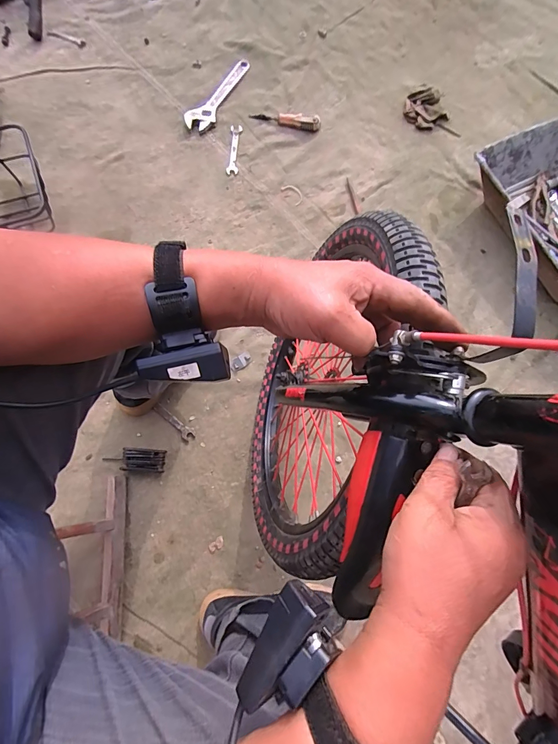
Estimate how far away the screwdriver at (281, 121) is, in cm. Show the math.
Edge pixels: (249, 117), (321, 123)
Actual span parallel to the image plane ~ 19.4 cm
Span in the image = sqrt((321 - 249)**2 + (123 - 117)**2) = 72 px
Focal length ~ 360 px
Distance = focal length * actual span / span in the image = 360 * 19.4 / 72 = 97.0 cm
